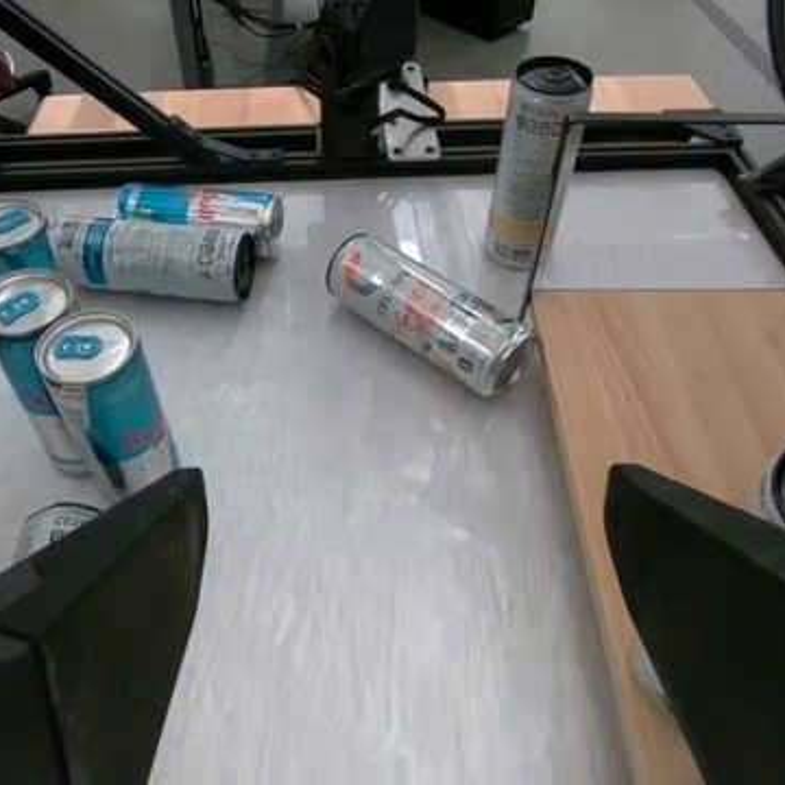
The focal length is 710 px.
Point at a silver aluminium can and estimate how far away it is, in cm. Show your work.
Pixel: (136, 258)
Edges: (150, 293), (155, 224)
Size in pixels = sqrt((155 - 150)^2 + (293 - 224)^2) = 69 px
Real size: about 5.3 cm
Distance from the camera = focal length * real size / size in pixels = 710 * 5.3 / 69 = 54.5 cm
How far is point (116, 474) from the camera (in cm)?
40.9
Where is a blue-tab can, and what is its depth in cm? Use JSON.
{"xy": [29, 297], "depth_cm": 38.5}
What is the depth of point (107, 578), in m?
0.072
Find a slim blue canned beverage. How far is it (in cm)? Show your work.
Pixel: (92, 360)
Edges: (66, 422), (150, 380)
Size in pixels = sqrt((150 - 66)^2 + (422 - 380)^2) = 94 px
Real size: about 4.8 cm
Distance from the camera = focal length * real size / size in pixels = 710 * 4.8 / 94 = 36.3 cm
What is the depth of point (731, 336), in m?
0.478
